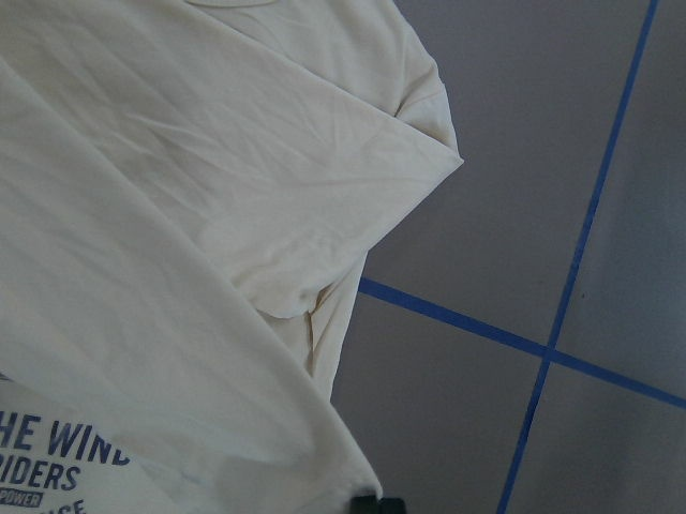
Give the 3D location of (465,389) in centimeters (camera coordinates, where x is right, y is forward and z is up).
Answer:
(9.2, 37.4, -9.7)

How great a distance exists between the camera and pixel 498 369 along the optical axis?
389 mm

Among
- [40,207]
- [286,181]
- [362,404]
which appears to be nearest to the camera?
[40,207]

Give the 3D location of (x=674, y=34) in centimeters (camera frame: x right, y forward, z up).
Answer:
(31.2, 46.5, 21.2)

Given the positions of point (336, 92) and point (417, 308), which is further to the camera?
point (417, 308)

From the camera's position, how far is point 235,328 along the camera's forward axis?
0.194 meters

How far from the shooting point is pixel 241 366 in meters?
0.193

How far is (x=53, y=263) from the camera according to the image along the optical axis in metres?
0.194

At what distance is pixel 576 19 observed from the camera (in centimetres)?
40.1

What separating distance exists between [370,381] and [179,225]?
16.0cm

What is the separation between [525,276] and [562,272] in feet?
0.139

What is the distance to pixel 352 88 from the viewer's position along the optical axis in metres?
0.310

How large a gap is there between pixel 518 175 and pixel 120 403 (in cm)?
31.5

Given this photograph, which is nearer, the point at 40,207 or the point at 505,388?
the point at 40,207

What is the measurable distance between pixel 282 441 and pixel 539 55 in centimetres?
34.8

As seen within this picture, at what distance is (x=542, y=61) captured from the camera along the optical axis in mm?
387

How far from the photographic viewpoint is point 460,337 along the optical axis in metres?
0.368

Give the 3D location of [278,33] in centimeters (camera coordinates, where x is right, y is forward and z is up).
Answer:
(-3.7, 28.5, 12.9)

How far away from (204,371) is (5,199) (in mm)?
101

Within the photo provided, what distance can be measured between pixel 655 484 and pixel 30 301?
1.916ft

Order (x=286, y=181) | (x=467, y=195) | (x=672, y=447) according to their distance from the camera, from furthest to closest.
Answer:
1. (x=672, y=447)
2. (x=467, y=195)
3. (x=286, y=181)

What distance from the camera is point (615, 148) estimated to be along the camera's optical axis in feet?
1.431
